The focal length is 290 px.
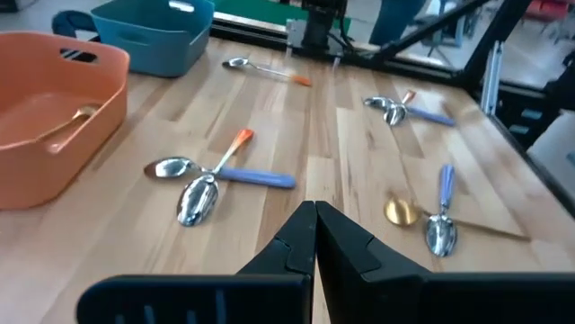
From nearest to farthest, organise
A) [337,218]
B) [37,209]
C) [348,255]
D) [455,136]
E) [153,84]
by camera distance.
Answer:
[348,255], [337,218], [37,209], [153,84], [455,136]

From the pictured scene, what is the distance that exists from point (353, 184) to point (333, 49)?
400 millimetres

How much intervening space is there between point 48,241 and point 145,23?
47.0 centimetres

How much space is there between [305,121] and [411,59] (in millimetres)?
408

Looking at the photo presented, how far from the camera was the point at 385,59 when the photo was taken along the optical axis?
647mm

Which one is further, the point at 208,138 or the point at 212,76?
the point at 212,76

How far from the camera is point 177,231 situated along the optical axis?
0.27 meters

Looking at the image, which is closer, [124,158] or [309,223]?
[309,223]

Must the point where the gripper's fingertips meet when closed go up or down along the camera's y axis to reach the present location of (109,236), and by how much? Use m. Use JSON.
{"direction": "down", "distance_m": 0.043}

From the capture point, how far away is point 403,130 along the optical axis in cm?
48.1

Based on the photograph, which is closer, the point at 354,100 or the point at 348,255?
the point at 348,255

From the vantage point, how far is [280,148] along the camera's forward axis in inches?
15.22

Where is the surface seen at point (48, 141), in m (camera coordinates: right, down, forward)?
(-0.263, -0.025, 0.313)

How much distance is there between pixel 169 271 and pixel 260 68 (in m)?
0.42

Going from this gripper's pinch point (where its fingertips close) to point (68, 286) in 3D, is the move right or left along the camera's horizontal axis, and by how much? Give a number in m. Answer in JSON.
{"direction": "left", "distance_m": 0.175}

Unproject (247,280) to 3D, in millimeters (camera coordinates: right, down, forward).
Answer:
(-5, 14, 34)

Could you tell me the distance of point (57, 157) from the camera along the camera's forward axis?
0.815 feet

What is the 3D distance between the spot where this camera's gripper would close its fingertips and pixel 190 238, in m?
0.19

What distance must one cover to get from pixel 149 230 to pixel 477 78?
716 mm

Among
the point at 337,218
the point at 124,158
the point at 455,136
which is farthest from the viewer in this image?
the point at 455,136

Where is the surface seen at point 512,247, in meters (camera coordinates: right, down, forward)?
(0.251, 0.094, 0.324)

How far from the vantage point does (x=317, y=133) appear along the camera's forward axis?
16.83 inches

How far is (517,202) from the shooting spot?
38.6cm

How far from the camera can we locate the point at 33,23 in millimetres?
2380

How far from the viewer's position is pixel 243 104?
17.80 inches

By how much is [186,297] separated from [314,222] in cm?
5.4

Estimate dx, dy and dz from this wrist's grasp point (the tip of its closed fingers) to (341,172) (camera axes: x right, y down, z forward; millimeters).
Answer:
(57, -9, 262)
